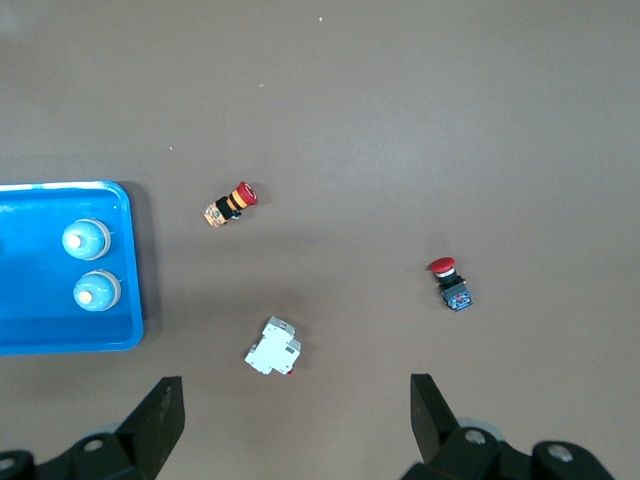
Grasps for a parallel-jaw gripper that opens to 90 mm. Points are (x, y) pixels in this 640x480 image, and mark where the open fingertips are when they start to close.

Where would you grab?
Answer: [[89, 265], [114, 312]]

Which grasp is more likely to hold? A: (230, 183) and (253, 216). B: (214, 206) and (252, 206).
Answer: A

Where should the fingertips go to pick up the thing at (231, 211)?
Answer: [[222, 190], [244, 221]]

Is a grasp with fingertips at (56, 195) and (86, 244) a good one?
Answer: No

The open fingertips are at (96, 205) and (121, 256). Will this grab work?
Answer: No

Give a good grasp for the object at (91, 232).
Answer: [[84, 212], [99, 264]]

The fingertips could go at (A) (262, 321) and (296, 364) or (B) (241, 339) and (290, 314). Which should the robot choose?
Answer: A

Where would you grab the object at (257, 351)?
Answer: [[250, 336], [303, 353]]

